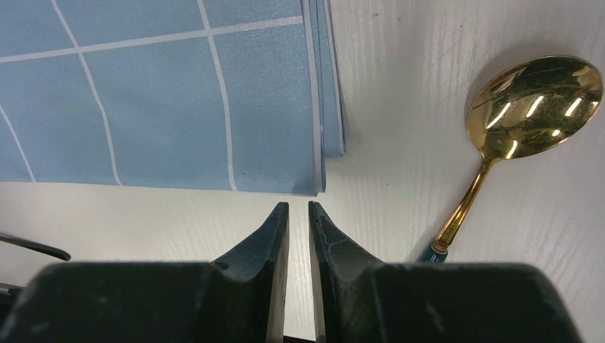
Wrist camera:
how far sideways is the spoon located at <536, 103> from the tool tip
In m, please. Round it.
0.09m to the right.

